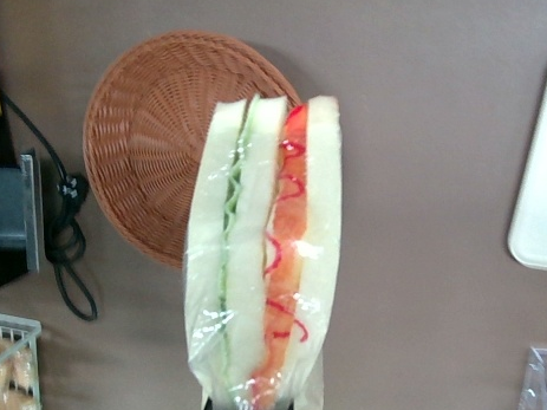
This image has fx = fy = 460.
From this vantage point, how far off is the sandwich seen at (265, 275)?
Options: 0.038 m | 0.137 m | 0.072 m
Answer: 0.137 m
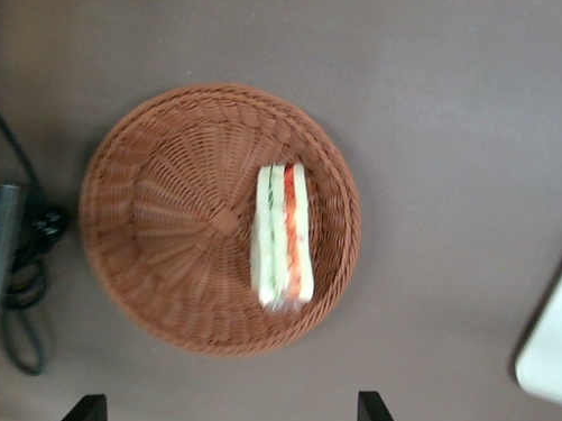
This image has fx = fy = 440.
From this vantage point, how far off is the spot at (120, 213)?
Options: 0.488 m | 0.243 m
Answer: 0.488 m
